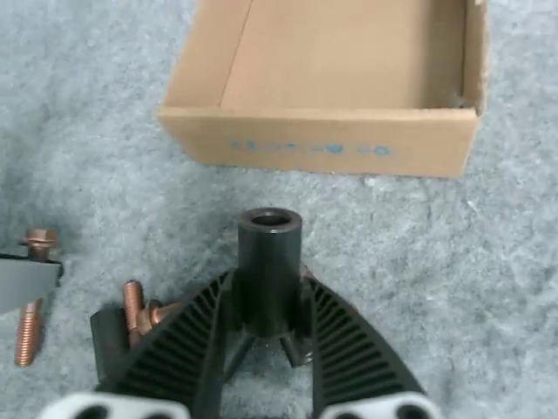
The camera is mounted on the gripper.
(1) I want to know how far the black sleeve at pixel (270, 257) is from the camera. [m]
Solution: approx. 0.117 m
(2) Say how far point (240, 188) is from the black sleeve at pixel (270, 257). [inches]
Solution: approx. 4.7 in
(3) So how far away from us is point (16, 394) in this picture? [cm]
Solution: approx. 21.5 cm
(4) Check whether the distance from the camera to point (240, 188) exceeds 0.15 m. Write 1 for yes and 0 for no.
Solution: 1
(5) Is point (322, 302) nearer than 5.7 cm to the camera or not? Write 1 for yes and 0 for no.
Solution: 0
